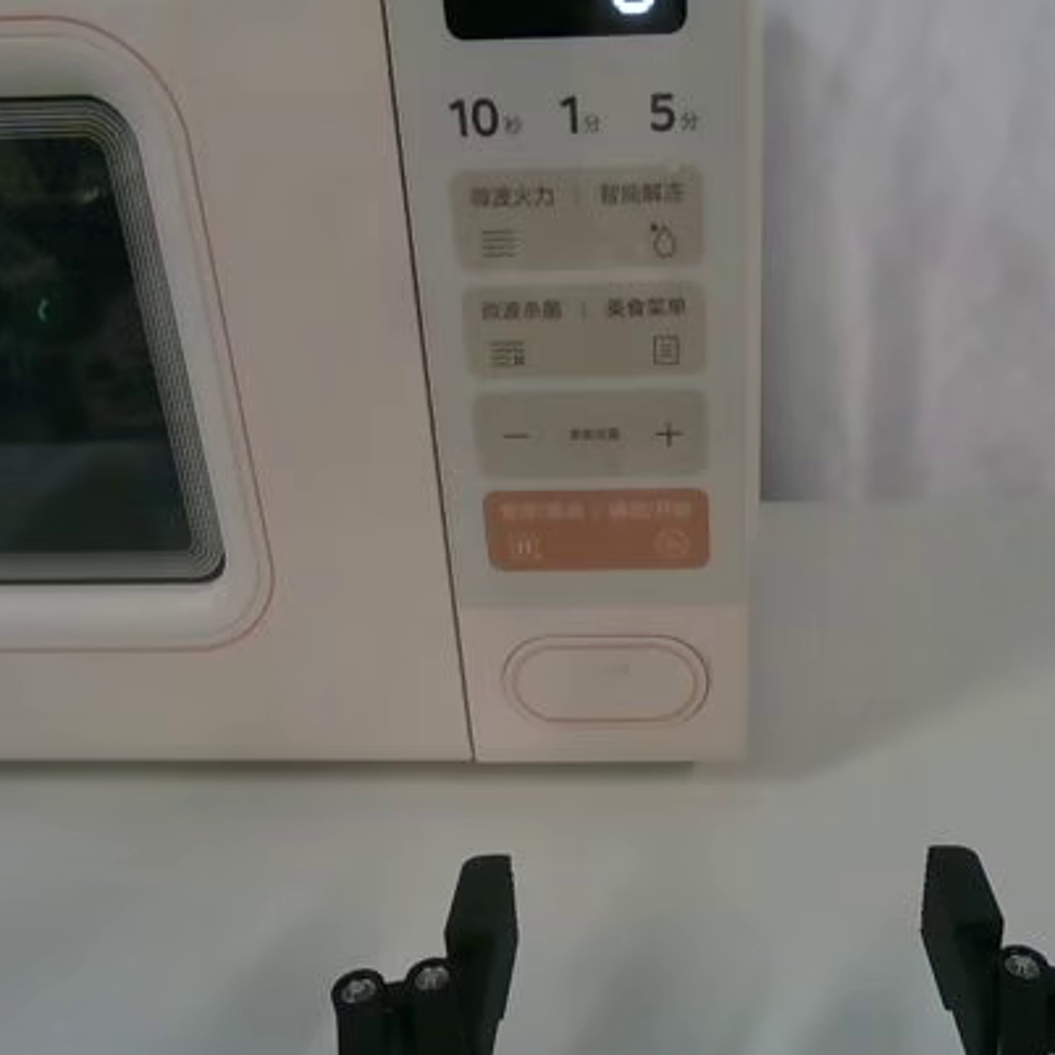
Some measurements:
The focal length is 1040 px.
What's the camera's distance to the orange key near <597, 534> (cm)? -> 27.5 cm
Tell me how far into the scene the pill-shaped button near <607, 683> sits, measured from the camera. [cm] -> 29.5 cm
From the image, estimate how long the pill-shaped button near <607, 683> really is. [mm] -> 58 mm
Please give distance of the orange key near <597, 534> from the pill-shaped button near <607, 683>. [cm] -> 4.7 cm
